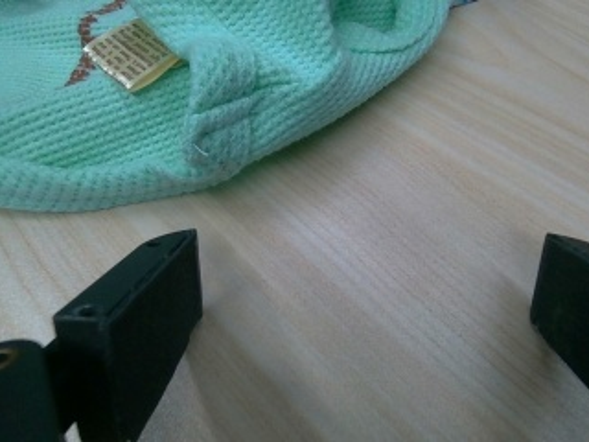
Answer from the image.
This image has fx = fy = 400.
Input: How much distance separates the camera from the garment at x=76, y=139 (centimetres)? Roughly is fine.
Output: About 12 cm from the camera.
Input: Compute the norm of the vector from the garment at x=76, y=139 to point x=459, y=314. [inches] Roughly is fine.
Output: Looks like 5 in.
